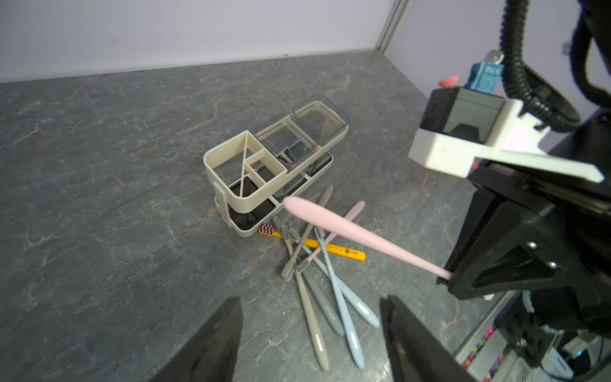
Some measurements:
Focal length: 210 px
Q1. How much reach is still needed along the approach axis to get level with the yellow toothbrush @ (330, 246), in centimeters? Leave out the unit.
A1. 20.9

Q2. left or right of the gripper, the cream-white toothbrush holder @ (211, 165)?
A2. left

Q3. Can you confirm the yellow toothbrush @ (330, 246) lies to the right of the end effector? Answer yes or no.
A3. Yes

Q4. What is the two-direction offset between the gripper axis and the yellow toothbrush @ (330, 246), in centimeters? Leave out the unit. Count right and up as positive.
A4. [3.6, -14.9]

